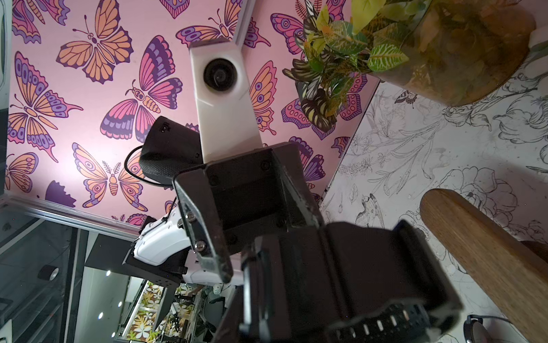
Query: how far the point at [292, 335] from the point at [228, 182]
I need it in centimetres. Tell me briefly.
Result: Straight line: 12.1 cm.
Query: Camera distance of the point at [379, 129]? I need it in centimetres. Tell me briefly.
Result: Maybe 55.7 cm.
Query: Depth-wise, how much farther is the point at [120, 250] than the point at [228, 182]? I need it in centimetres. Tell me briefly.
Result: Just about 65.1 cm.
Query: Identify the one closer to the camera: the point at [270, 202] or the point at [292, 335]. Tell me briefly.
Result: The point at [292, 335], by the look of it.
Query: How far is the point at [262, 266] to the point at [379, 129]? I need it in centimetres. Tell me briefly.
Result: Roughly 56.2 cm in a straight line.
